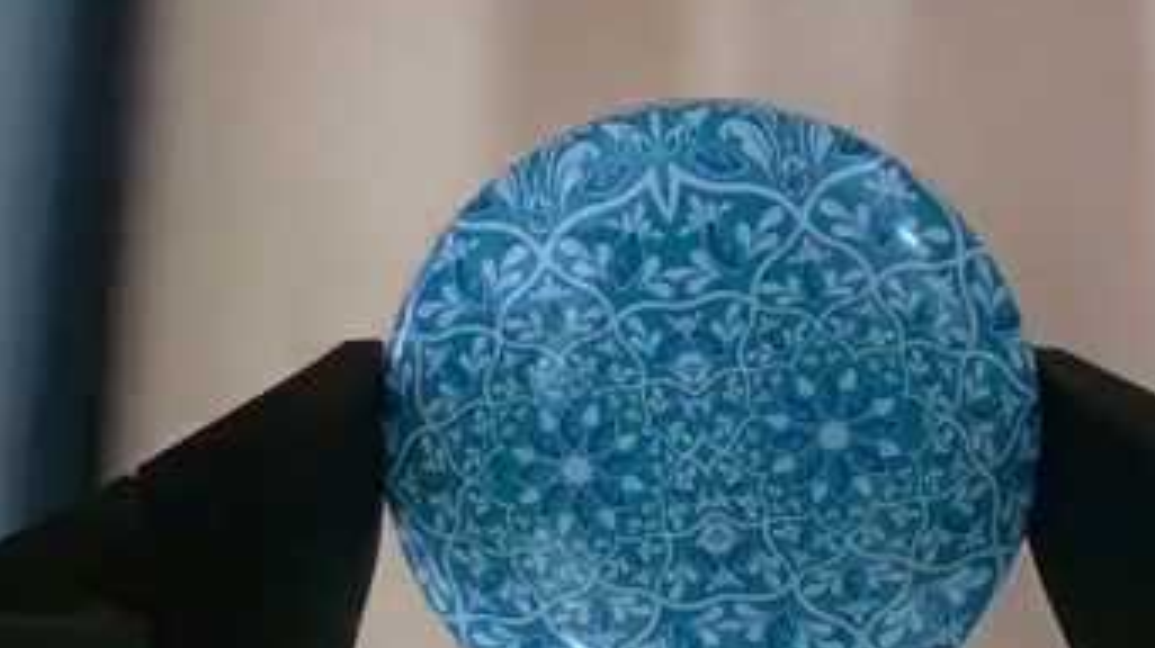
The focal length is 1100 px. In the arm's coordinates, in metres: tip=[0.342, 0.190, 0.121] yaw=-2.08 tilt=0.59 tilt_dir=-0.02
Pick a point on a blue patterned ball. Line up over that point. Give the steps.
Blue patterned ball: at (710, 426)
Where the gripper would land: (698, 394)
Gap right in the image ≈ 0.004 m
Gap up in the image ≈ -0.003 m
Image right, in the arm's axes = (cos(yaw), sin(yaw)) = (cos(-2.08), sin(-2.08)) = (-0.487, -0.873)
Image up, in the arm's axes = (-sin(yaw), cos(yaw)) = (0.873, -0.487)
Move = gap right × image right + gap up × image up = 0.004 × (-0.487, -0.873) + (-0.003) × (0.873, -0.487) = (-0.005, -0.002) m
Goal = tip + move = (0.342, 0.190) + (-0.005, -0.002) = (0.337, 0.188) m
Distance to move = √((-0.005)² + (-0.002)²) = 0.005 m
Already lined up (within 0.02 m)? 0.005 < 0.02, so yes
